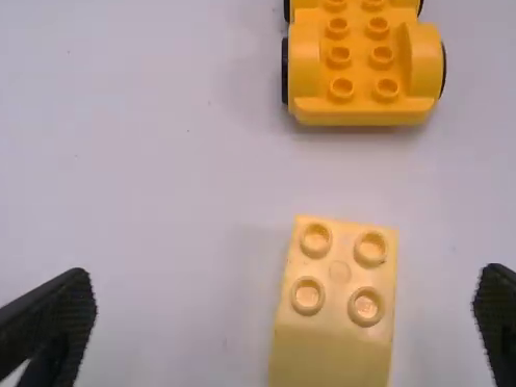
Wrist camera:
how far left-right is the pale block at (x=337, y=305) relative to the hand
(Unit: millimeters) 13 mm to the right or so.
